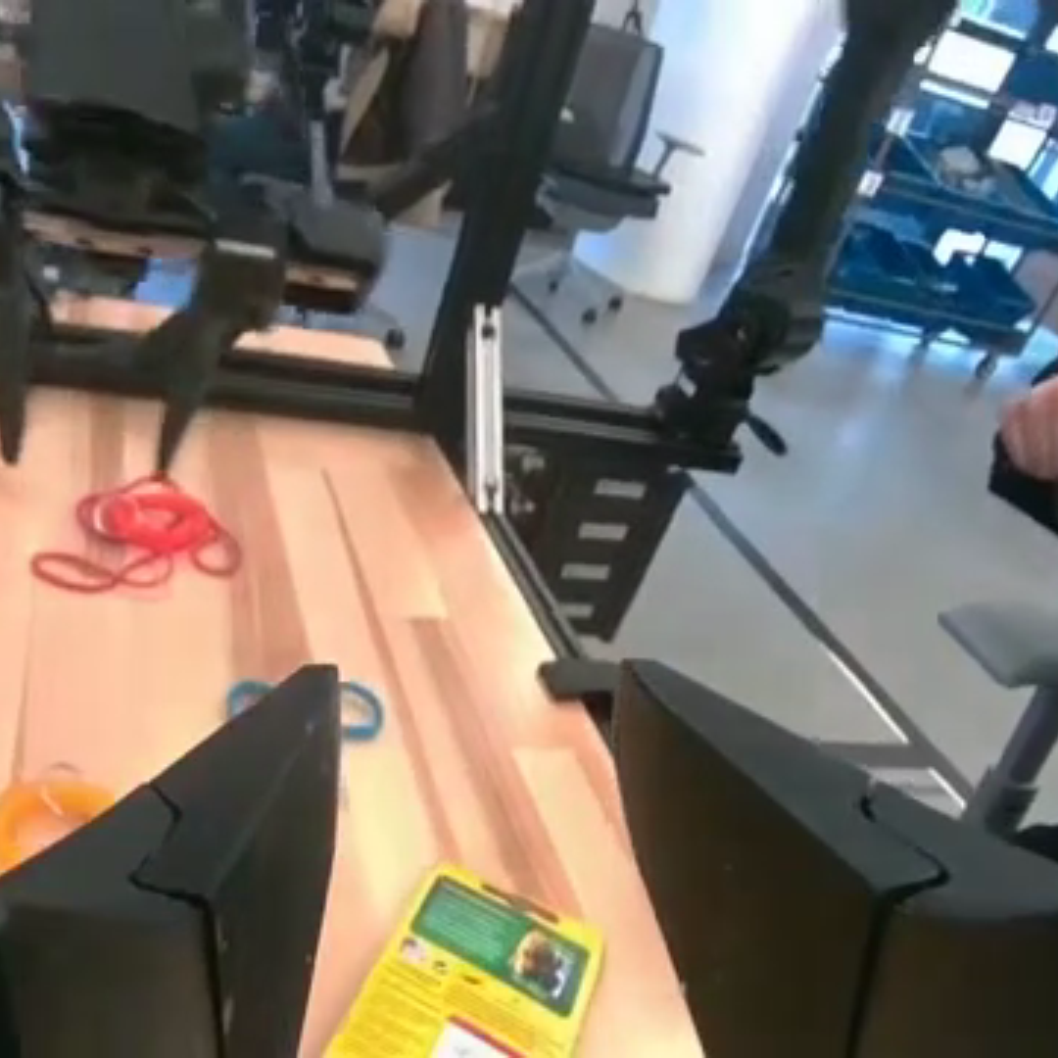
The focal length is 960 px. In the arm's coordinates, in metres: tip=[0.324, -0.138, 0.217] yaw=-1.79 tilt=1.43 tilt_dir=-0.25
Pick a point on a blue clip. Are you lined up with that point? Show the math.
Blue clip: at (374, 706)
Spot straight below the gripper: below the image
Offset right in the image ~ 0.028 m
Offset up in the image ~ 0.274 m
Image right, in the arm's axes = (cos(yaw), sin(yaw)) = (cos(-1.79), sin(-1.79)) = (-0.217, -0.976)
Image up, in the arm's axes = (-sin(yaw), cos(yaw)) = (0.976, -0.217)
Move = offset right * image right + offset up * image up = 0.028 * (-0.217, -0.976) + 0.274 * (0.976, -0.217) = (0.261, -0.087) m
Target = tip + move = (0.324, -0.138) + (0.261, -0.087) = (0.585, -0.225) m
Length of the move = sqrt(0.261**2 + (-0.087)**2) = 0.275 m
Lined up (within 0.02 m)? 0.275 >= 0.02, so no
